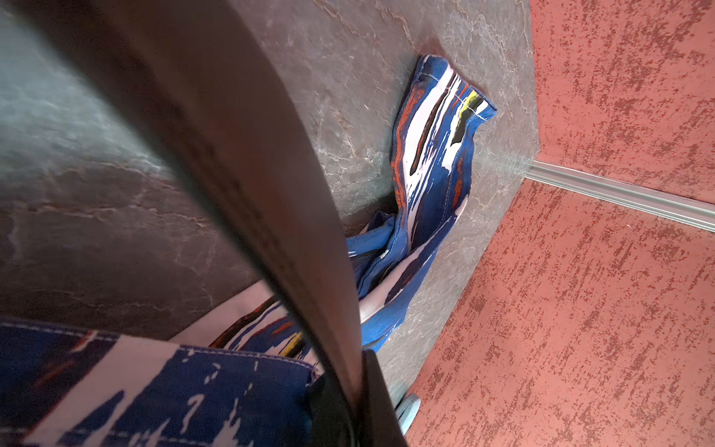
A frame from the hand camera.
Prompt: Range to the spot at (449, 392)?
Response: About 617 millimeters.

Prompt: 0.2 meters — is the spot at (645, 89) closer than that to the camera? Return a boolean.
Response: False

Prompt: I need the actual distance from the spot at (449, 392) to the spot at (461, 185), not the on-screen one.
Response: About 546 millimeters.

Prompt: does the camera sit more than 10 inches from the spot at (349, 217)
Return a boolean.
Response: False

